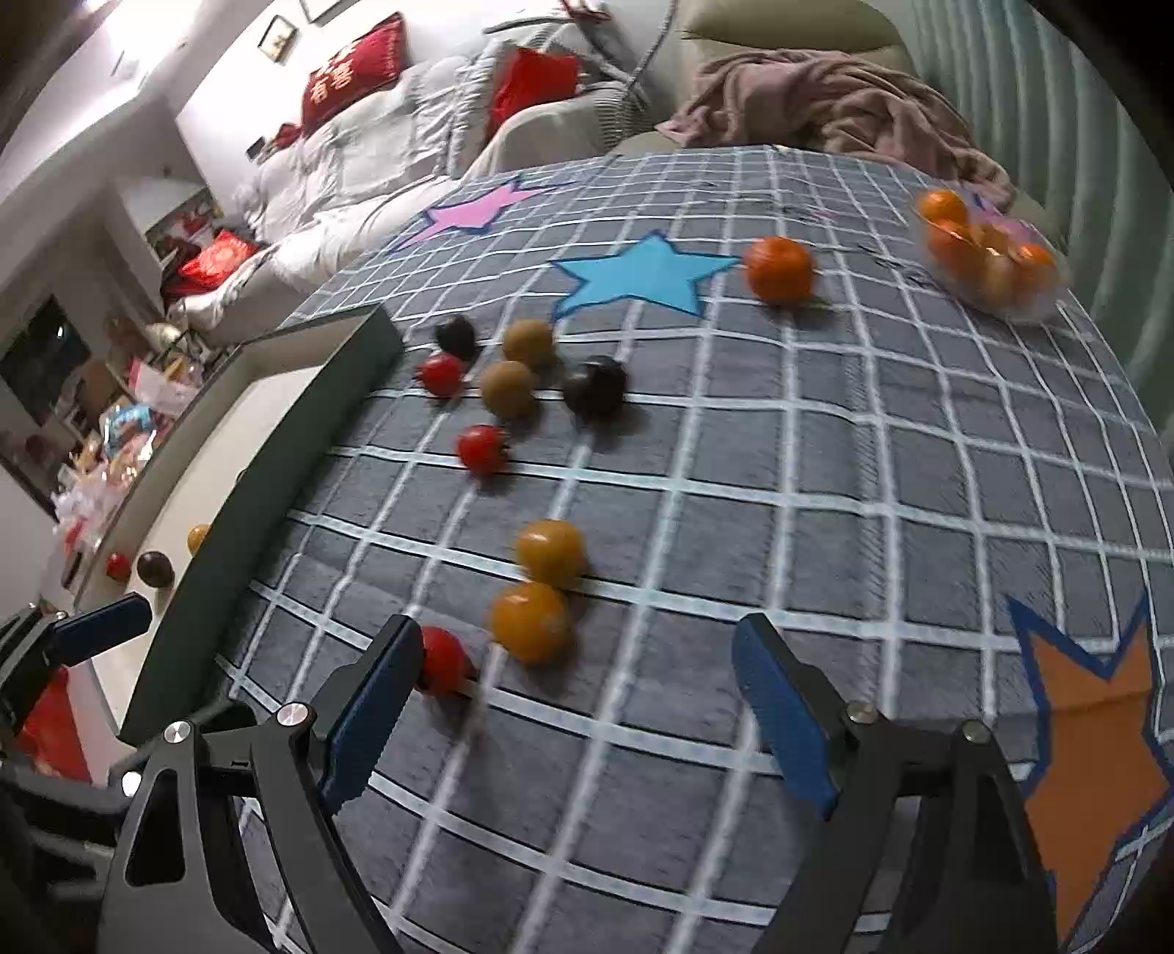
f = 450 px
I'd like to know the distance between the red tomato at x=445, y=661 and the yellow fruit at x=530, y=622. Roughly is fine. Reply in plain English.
The direct distance between the red tomato at x=445, y=661 and the yellow fruit at x=530, y=622 works out to 3 cm.

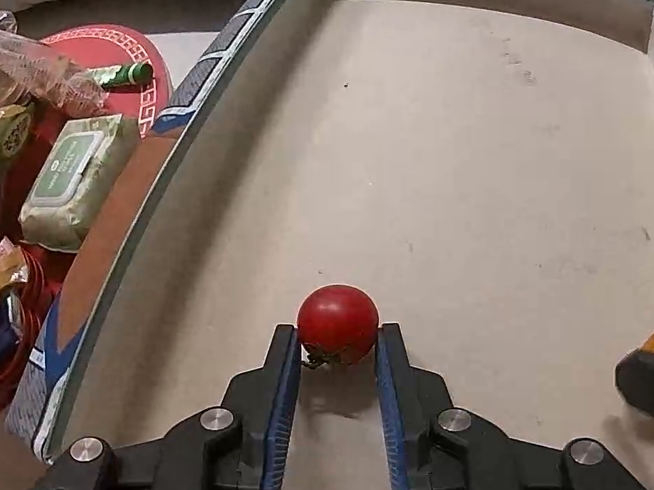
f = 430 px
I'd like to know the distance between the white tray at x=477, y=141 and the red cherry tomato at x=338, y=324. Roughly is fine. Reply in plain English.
The direct distance between the white tray at x=477, y=141 and the red cherry tomato at x=338, y=324 works out to 10 cm.

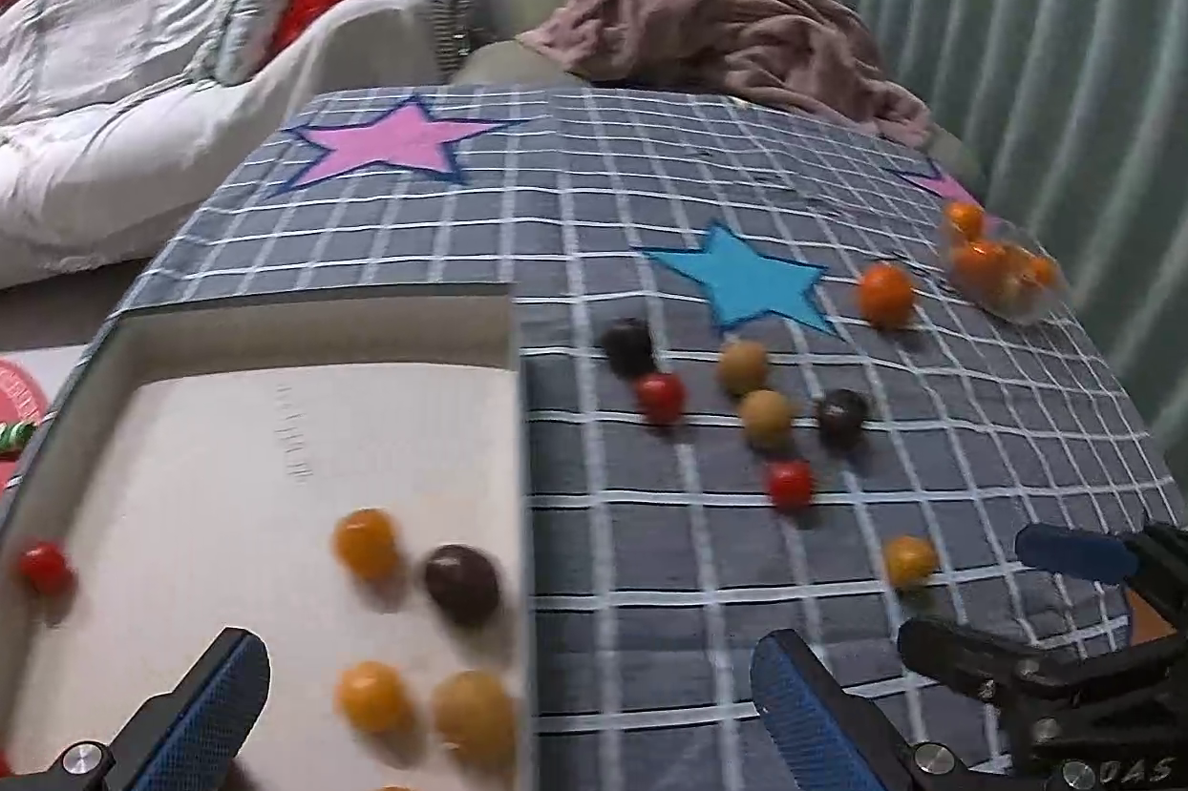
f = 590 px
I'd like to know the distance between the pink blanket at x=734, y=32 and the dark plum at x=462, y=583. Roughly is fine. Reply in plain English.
The direct distance between the pink blanket at x=734, y=32 and the dark plum at x=462, y=583 works out to 104 cm.

